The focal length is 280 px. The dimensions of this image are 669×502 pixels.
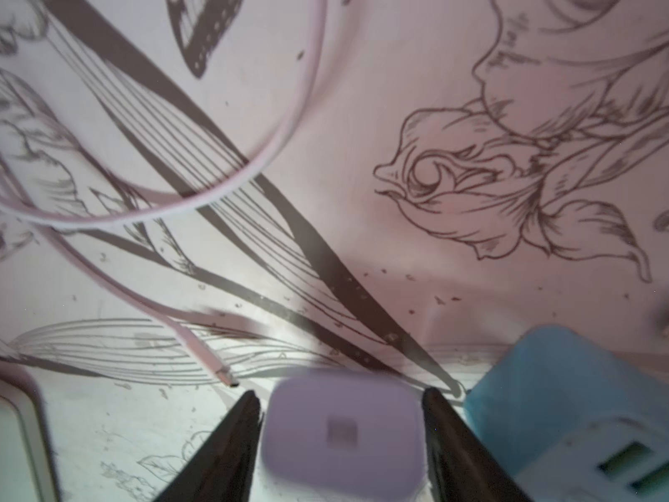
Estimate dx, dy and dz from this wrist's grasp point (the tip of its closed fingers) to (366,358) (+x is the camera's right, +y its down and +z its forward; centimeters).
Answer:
(1.0, -1.0, 1.5)

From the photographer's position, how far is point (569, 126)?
72mm

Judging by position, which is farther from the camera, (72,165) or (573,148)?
(72,165)

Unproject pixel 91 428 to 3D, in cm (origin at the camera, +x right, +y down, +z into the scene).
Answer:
(-13.9, 9.5, 16.6)

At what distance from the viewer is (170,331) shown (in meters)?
0.126

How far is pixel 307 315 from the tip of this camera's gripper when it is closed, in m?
0.032

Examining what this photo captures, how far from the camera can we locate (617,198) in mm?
75

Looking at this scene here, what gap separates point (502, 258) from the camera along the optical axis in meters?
0.087

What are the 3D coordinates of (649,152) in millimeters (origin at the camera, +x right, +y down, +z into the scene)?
(81, -23, 70)

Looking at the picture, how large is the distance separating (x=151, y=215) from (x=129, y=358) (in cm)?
7.5

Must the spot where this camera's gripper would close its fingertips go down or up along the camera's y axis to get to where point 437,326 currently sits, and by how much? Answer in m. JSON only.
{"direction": "up", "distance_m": 0.025}

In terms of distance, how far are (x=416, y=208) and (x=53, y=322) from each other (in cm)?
17.5

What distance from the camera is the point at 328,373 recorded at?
0.117m

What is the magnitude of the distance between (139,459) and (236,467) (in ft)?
0.453

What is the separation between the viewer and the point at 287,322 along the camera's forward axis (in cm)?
11.2

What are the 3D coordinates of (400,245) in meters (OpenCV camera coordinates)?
(0.021, -0.002, 0.091)

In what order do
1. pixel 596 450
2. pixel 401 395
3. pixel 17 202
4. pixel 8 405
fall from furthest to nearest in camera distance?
pixel 8 405
pixel 17 202
pixel 401 395
pixel 596 450

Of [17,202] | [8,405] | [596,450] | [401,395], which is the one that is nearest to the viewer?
[596,450]

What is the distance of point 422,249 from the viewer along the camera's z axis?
91 mm

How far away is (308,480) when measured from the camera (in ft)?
0.282

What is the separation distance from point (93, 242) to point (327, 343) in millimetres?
102

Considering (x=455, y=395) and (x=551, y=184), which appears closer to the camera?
(x=551, y=184)

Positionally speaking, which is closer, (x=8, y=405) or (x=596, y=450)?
(x=596, y=450)

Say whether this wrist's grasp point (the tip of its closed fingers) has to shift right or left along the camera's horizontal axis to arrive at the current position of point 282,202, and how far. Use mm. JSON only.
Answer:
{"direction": "left", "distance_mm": 20}

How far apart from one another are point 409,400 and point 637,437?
2.15 inches

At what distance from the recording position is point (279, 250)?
10.1cm

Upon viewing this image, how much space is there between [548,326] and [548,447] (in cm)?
3.3
